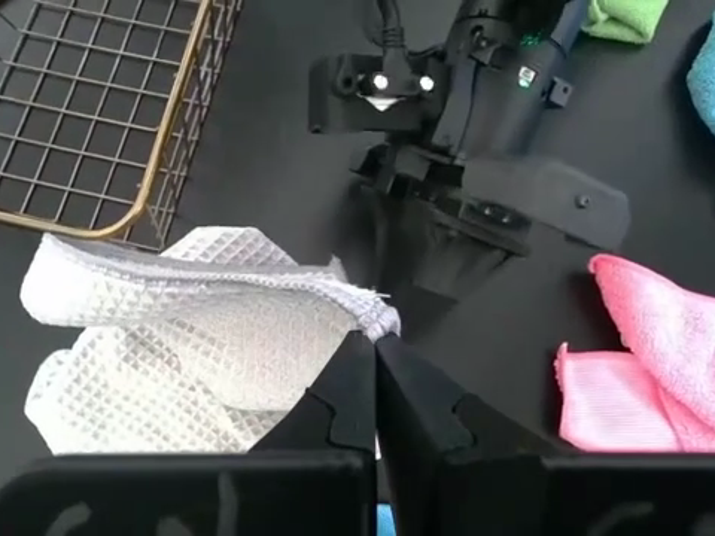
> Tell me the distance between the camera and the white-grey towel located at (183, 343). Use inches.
11.3
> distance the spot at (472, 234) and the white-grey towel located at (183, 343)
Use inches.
7.1
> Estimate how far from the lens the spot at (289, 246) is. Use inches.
12.8
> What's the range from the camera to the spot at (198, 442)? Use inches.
11.1
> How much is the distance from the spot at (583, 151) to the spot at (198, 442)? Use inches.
13.0
